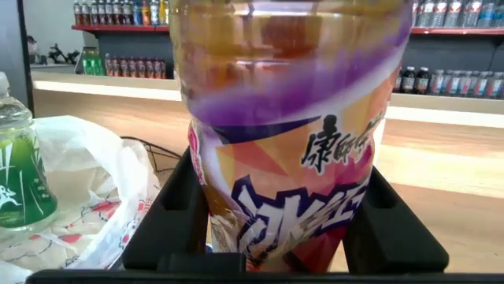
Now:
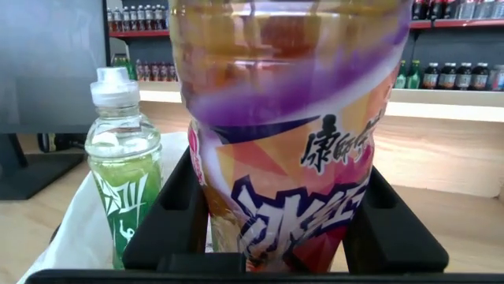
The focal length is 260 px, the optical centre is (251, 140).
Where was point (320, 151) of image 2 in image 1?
on the gripper
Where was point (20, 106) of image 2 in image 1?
out of view
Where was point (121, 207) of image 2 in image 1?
out of view
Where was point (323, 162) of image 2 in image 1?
on the gripper
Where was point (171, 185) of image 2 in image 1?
on the gripper
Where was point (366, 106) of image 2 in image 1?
on the gripper
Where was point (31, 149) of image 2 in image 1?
out of view
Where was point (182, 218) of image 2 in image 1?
on the gripper
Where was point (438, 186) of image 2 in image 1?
hidden
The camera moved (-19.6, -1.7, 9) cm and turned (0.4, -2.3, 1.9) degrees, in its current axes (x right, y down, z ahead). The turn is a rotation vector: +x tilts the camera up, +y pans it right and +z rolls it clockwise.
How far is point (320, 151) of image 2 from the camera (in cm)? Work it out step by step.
In image 1: it moves with the camera, so can't triangulate
Depth ≈ 6.3 cm
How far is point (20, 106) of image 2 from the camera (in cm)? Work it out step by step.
In image 1: out of view, so can't triangulate
Depth ≈ 46.9 cm
